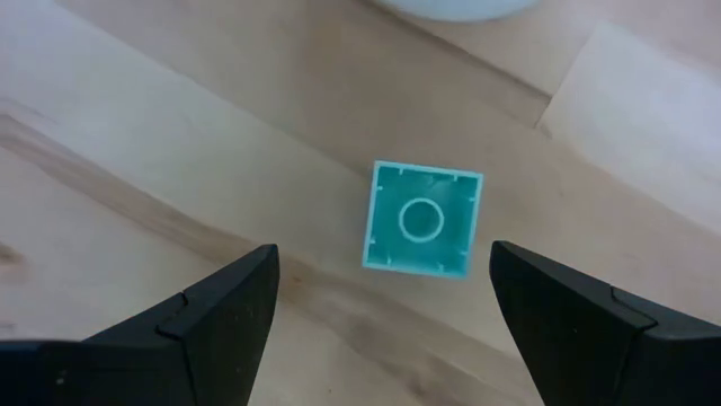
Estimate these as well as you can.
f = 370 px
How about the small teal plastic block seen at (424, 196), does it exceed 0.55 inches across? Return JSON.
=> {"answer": true}
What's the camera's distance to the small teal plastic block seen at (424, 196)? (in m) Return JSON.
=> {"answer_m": 0.113}
